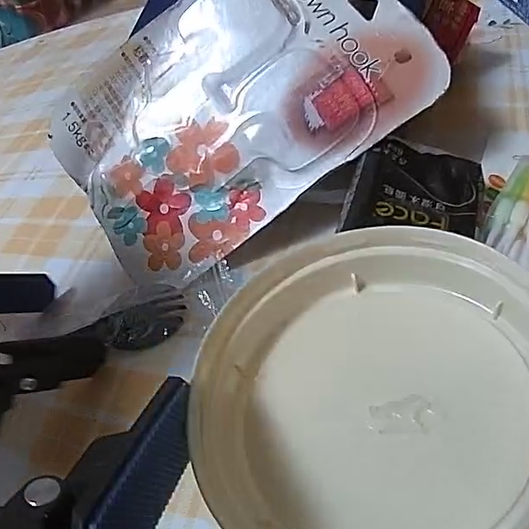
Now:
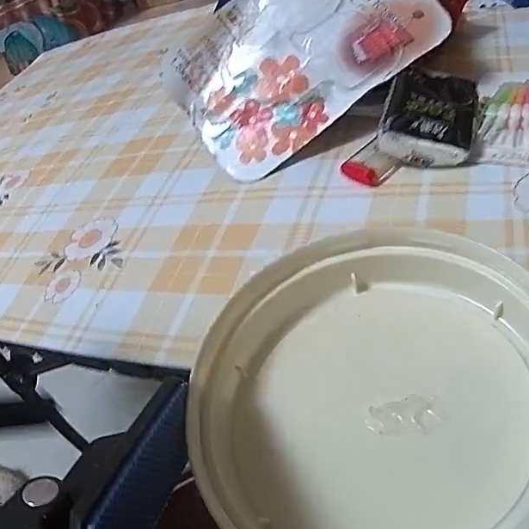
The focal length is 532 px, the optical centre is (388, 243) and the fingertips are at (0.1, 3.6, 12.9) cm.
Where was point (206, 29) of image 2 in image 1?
[109, 71]
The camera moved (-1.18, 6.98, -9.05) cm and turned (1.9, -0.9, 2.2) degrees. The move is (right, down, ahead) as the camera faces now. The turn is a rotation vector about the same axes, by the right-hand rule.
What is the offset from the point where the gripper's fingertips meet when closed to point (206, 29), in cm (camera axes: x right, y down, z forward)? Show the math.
Match in image 1: (109, 71)
Lens distortion: too large to triangulate
Depth ≈ 30.2 cm
Right of the camera ≈ -11.4 cm
Down from the camera ≈ -13.5 cm
From the fingertips = (right, down, depth) − fingertips = (-11.4, -13.5, 30.2) − (0.1, 3.6, 12.9) = (-11.5, -17.1, 17.3) cm
Between the fingers? no
